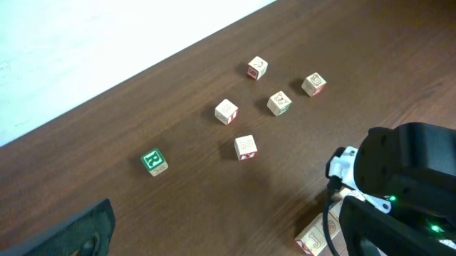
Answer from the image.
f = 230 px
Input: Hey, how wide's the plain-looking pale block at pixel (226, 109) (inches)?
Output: 1.5in
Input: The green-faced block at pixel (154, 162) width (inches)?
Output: 1.2in
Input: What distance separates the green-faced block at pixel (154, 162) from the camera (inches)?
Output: 14.6in
